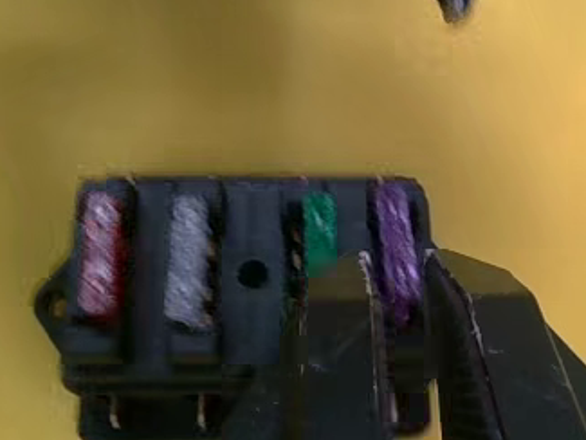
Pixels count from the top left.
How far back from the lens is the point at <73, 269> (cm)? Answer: approx. 12.0 centimeters
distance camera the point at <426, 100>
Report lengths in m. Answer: approx. 0.150 meters
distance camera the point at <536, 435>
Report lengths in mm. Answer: approx. 62 millimeters
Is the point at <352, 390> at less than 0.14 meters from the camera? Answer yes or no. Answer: yes
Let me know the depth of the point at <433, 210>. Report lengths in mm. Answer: approx. 143 millimeters
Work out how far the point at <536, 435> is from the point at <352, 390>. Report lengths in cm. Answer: approx. 1.7 centimeters
